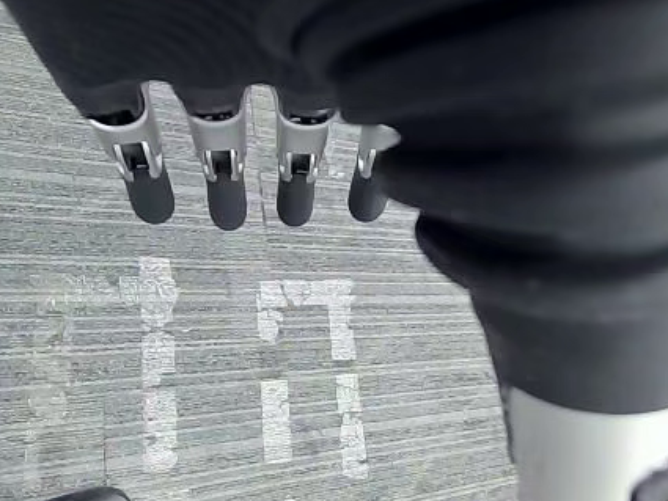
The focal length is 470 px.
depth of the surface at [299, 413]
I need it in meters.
Around 0.705 m.

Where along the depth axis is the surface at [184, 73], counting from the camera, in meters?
It's 0.085 m away.

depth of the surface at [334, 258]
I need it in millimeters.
The camera is 786 mm from the surface at [334, 258].

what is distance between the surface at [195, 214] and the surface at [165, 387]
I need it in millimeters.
The distance is about 253 mm.

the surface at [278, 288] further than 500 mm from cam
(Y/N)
Y

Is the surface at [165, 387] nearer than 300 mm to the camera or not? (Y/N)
N

